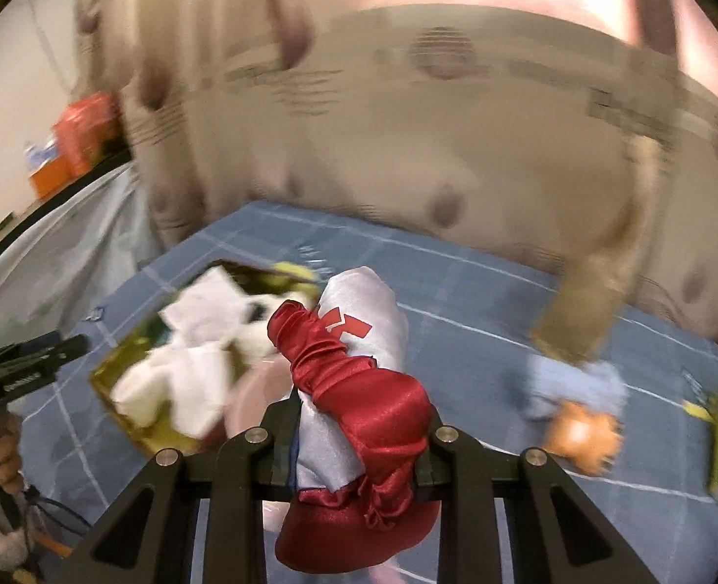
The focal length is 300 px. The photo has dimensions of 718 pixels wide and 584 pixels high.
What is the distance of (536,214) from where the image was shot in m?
0.368

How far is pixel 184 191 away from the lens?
672mm

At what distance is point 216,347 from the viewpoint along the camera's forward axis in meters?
0.254

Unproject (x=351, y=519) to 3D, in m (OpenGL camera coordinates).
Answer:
(-0.002, -0.064, -0.068)

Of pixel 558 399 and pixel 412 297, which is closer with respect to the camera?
pixel 558 399

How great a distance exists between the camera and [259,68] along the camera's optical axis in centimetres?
41.8

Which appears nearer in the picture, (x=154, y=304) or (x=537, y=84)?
(x=537, y=84)

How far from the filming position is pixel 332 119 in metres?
0.424

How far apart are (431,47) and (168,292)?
0.514m

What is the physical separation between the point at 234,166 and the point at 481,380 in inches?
25.34

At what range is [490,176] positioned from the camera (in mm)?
377

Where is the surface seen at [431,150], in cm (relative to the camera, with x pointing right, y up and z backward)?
(10.5, 20.6, -39.5)

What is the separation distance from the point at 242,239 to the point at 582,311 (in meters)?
0.507

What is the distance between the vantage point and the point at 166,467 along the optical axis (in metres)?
0.058

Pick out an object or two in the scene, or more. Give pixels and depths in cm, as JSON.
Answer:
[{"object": "tray", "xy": [108, 384], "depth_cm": 23.3}, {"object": "orange toy", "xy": [584, 433], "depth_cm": 17.8}, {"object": "blue cloth", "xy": [574, 384], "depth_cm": 21.3}]

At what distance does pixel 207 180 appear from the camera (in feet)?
1.959

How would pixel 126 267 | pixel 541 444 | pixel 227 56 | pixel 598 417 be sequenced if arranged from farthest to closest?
pixel 126 267 > pixel 227 56 > pixel 541 444 > pixel 598 417

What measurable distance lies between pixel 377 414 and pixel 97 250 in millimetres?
927
